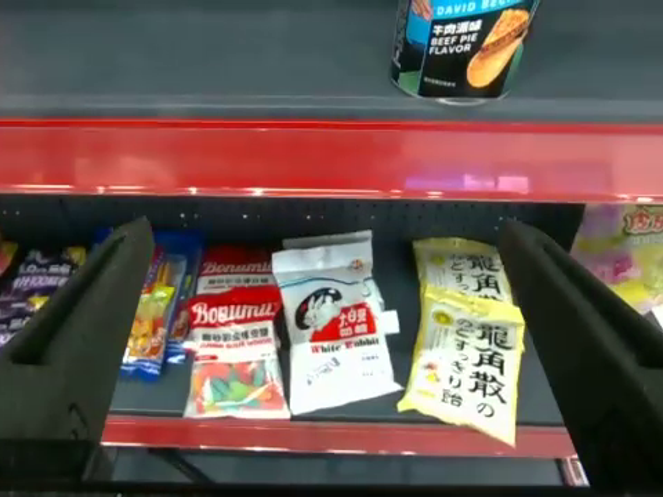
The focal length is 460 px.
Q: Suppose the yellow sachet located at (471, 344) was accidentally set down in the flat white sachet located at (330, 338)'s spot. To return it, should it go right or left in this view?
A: Right.
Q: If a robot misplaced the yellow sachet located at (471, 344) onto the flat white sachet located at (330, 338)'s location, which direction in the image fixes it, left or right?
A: Right.
